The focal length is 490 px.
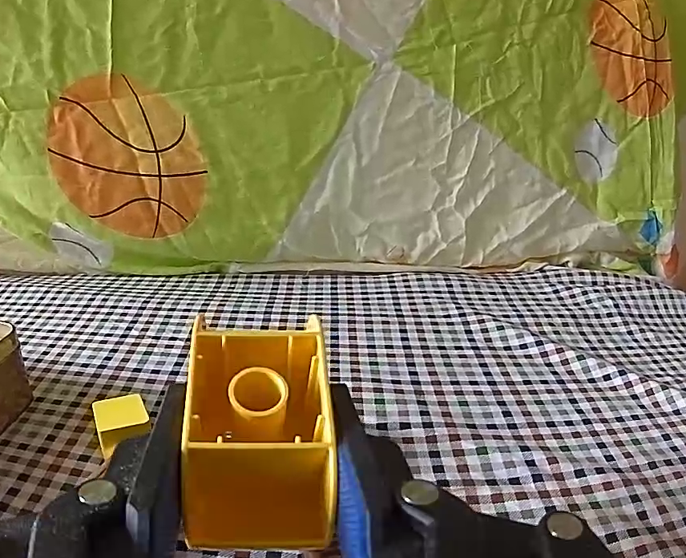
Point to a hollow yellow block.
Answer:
[256,441]

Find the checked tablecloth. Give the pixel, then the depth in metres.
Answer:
(489, 401), 0.304 metres

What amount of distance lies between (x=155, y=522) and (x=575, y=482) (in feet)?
0.78

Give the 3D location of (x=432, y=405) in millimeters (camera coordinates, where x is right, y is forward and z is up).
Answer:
(58, 300, -78)

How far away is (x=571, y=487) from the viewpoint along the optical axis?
227 millimetres

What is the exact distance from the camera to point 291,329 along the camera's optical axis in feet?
1.27

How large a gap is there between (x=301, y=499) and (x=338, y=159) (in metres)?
0.38

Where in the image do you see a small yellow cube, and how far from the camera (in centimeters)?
[120, 421], 23.0 centimeters

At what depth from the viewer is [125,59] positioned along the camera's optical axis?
1.223 feet

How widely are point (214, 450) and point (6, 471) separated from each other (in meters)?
0.20

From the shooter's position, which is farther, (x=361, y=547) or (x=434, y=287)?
(x=434, y=287)

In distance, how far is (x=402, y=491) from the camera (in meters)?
0.08

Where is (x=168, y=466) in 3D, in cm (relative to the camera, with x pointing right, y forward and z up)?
(-3.1, 8.2, -3.5)

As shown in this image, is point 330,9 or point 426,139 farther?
point 426,139

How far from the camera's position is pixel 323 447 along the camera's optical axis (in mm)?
93

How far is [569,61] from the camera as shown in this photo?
1.441 ft

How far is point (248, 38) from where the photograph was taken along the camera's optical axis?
388 millimetres

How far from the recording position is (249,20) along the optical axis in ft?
1.25

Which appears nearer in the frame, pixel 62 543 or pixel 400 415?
pixel 62 543

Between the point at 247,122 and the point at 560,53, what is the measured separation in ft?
1.07
